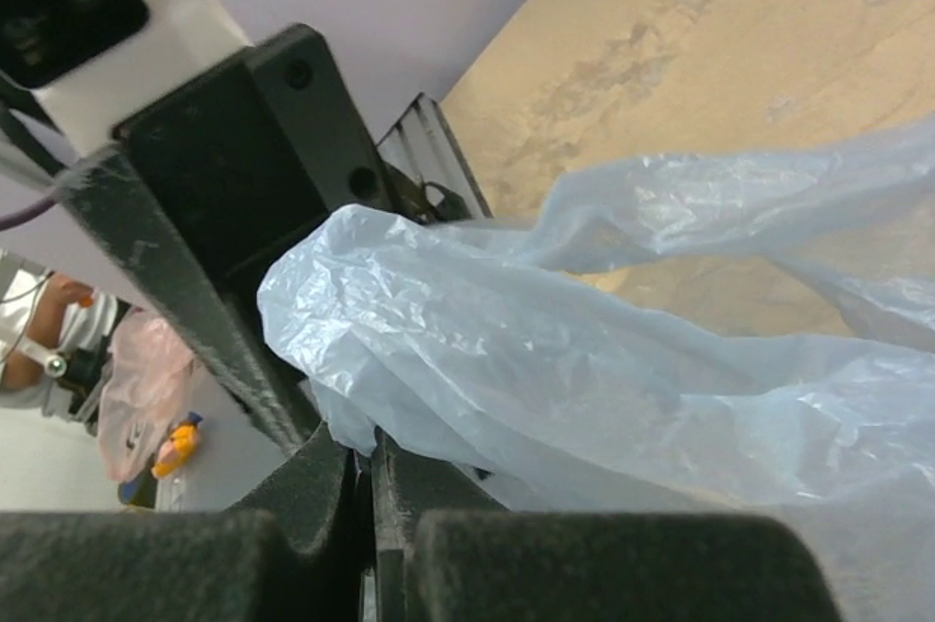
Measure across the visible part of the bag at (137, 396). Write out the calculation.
True size ≈ 11.7 cm
Edge pixels: (103, 390), (190, 405)
Size in pixels = √((190 - 103)² + (405 - 390)²) = 88 px
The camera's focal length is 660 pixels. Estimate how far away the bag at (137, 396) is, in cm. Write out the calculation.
Depth = focal length · true size / size in pixels = 660 · 11.7 / 88 = 87.7 cm
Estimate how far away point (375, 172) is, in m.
0.18
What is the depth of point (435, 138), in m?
0.65
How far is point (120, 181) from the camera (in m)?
0.17
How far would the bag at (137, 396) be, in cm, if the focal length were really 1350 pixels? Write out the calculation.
Depth = focal length · true size / size in pixels = 1350 · 11.7 / 88 = 179.5 cm
